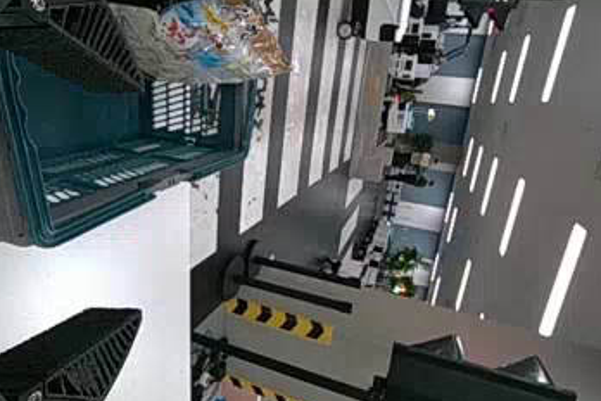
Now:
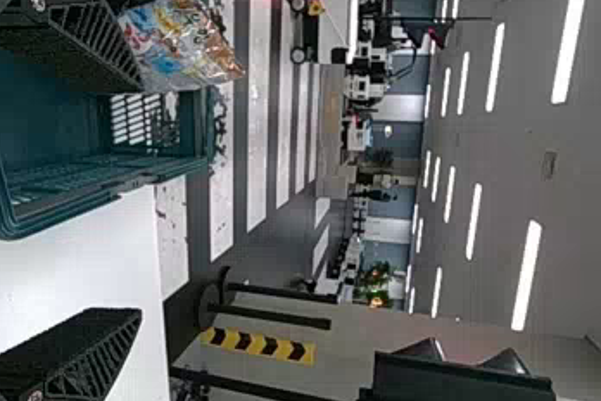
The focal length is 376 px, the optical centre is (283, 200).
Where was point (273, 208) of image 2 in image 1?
[305, 185]
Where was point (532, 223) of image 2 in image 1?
[577, 227]
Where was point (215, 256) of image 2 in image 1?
[243, 229]
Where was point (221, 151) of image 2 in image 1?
[258, 125]
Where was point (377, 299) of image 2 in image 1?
[400, 286]
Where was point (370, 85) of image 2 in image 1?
[417, 65]
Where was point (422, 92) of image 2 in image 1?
[472, 75]
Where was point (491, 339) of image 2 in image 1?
[515, 341]
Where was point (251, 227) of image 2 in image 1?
[281, 203]
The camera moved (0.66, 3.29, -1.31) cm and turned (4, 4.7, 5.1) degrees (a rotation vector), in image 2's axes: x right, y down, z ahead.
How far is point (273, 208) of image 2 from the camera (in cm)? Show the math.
In image 1: (305, 185)
Lens distortion: small
With the camera's turn undone = (305, 185) rotated by (-4, -4.7, -5.1) degrees = (274, 211)
Parallax in y = 211 - 208 = 3 px, too small to triangulate
Depth by eye ≈ 417.0 cm
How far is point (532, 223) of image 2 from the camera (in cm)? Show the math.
In image 1: (577, 227)
Lens distortion: small
With the camera's turn undone = (577, 227) rotated by (-4, -4.7, -5.1) degrees = (534, 228)
Parallax in y = 228 - 223 = 5 px, too small to triangulate
Depth by eye ≈ 376.3 cm
